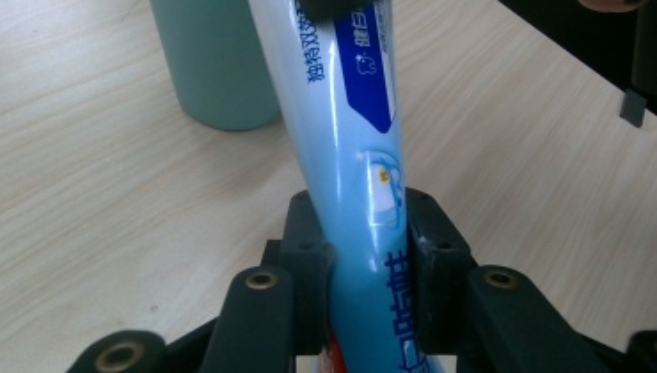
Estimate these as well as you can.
- Compute the depth of point [48, 356] in camera coordinates.
a. 4.4 cm
b. 30.1 cm
c. 8.3 cm
d. 15.8 cm
- d. 15.8 cm
- How far into the scene is the tube at [356, 160], counting from the camera?
a. 2.8 cm
b. 8.5 cm
c. 4.8 cm
- b. 8.5 cm
- From where this photo was taken, how far away is point [112, 288]?
a. 36.5 cm
b. 75.2 cm
c. 8.6 cm
d. 17.7 cm
- d. 17.7 cm
- Where along the depth axis is the teal cup at [215, 63], counting from the camera?
a. 6.1 cm
b. 18.2 cm
c. 3.6 cm
d. 10.6 cm
- b. 18.2 cm
- In this picture, how far from the camera is point [615, 249]?
a. 42.3 cm
b. 28.1 cm
- b. 28.1 cm
- point [306, 36] further from lens than point [460, 86]
a. No
b. Yes
- a. No
- Compute the norm of the vector from the teal cup at [215, 63] to the tube at [356, 160].
a. 40.0 cm
b. 12.6 cm
c. 22.4 cm
- b. 12.6 cm
- Between point [345, 277] and point [306, 36], what's the distance?
a. 5.4 cm
b. 11.8 cm
c. 26.1 cm
d. 57.3 cm
- a. 5.4 cm
